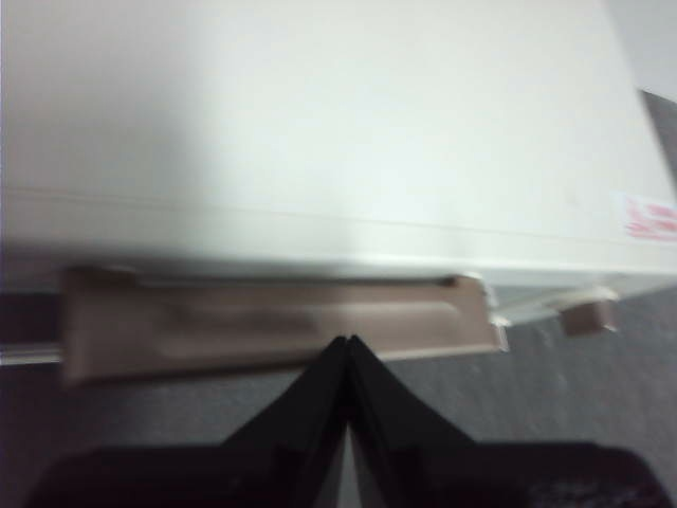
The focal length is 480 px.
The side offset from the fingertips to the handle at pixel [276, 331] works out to 2.1 centimeters to the left.
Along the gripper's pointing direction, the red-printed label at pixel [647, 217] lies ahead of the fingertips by 12.4 centimeters.
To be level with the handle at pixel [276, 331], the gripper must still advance 1.4 centimeters.
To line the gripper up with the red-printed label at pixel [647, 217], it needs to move 14.7 centimeters to the right.
